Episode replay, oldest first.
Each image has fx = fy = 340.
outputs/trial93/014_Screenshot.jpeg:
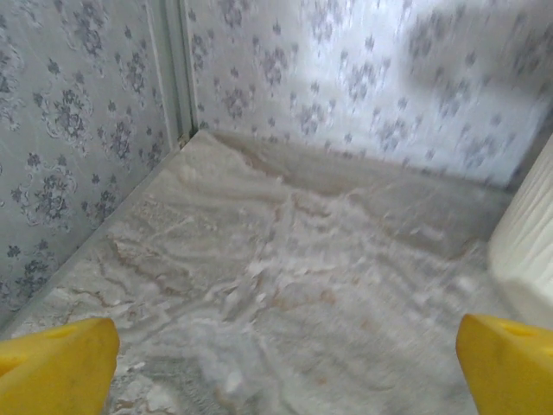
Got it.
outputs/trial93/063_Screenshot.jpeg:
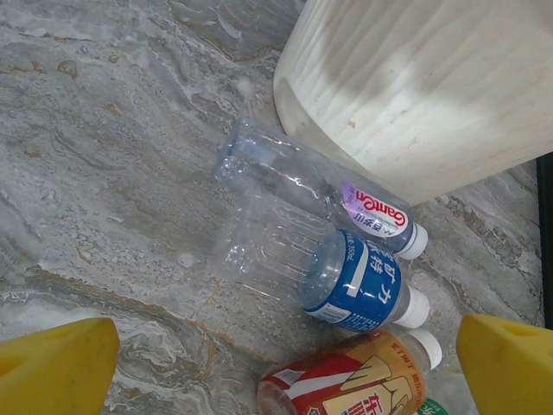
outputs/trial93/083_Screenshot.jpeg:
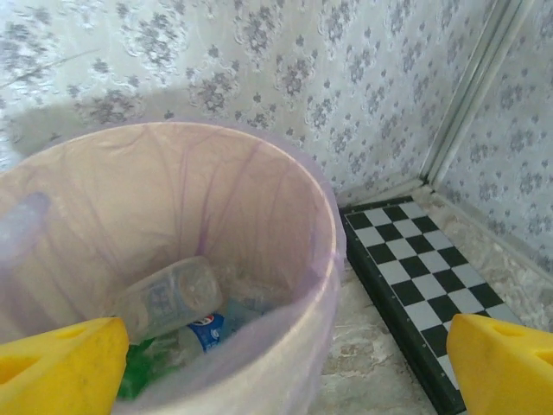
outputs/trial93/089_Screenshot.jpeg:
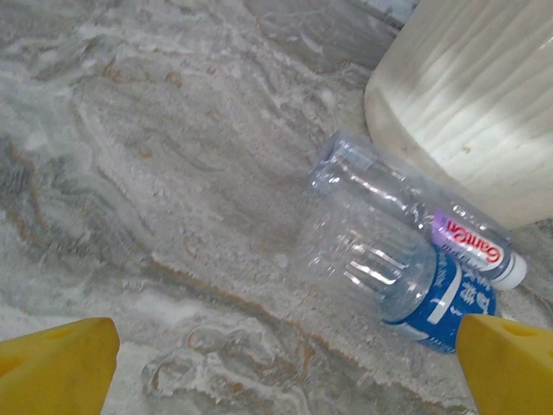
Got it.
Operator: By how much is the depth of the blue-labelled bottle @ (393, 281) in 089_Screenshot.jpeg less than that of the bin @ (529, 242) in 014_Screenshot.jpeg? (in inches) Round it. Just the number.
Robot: 3
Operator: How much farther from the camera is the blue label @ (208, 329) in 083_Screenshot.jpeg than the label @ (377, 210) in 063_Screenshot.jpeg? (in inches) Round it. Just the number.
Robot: 5
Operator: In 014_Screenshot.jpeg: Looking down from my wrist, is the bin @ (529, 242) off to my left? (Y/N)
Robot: N.
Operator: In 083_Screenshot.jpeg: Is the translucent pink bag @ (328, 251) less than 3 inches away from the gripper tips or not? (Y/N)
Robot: N.
